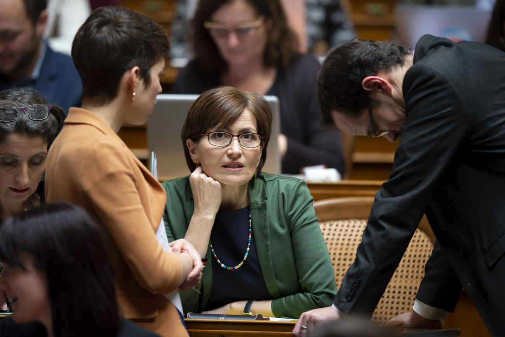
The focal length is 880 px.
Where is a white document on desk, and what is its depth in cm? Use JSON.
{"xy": [164, 242], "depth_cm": 163.1}
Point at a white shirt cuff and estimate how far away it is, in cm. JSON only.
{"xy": [429, 311], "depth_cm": 185.0}
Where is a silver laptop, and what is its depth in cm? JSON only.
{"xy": [173, 128], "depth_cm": 218.9}
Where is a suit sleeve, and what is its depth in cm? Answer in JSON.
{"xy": [406, 185], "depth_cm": 166.0}
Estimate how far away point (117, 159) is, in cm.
152.0
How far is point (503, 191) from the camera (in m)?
1.647
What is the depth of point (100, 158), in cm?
150.8
